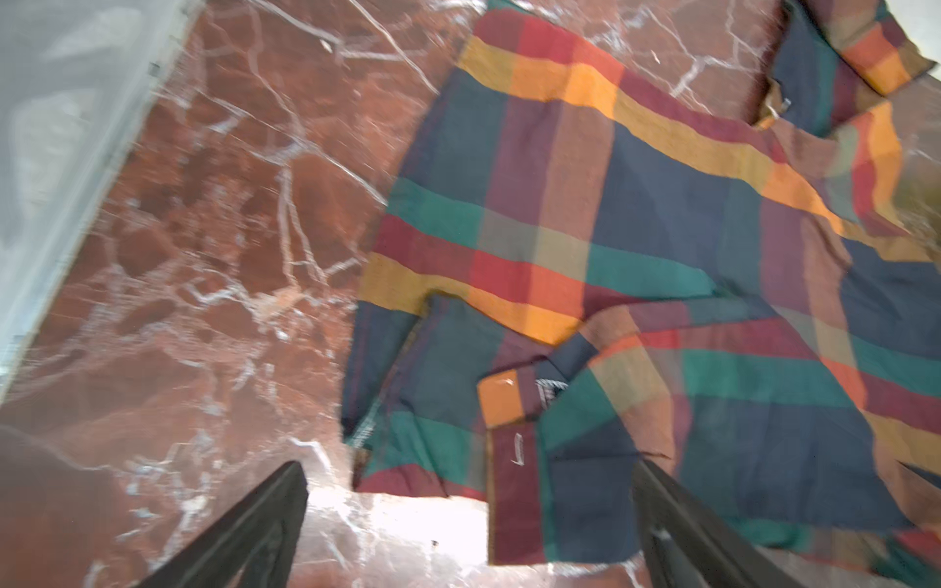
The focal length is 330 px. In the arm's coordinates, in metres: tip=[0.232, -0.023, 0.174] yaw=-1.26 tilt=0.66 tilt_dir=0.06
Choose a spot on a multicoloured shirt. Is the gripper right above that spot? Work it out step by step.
Multicoloured shirt: pixel (662, 213)
Where the gripper would land: (423, 402)
Gap right in the image ≈ 0.211 m
Gap up in the image ≈ 0.152 m
Image right, in the arm's axes = (cos(yaw), sin(yaw)) = (cos(-1.26), sin(-1.26)) = (0.306, -0.952)
Image up, in the arm's axes = (-sin(yaw), cos(yaw)) = (0.952, 0.306)
Move = gap right · image right + gap up · image up = 0.211 · (0.306, -0.952) + 0.152 · (0.952, 0.306) = (0.209, -0.154) m
New position = tip + move = (0.232, -0.023) + (0.209, -0.154) = (0.441, -0.177) m
Length of the move = √(0.209² + (-0.154)²) = 0.260 m
Lined up (within 0.02 m)? 0.260 ≥ 0.02, so no
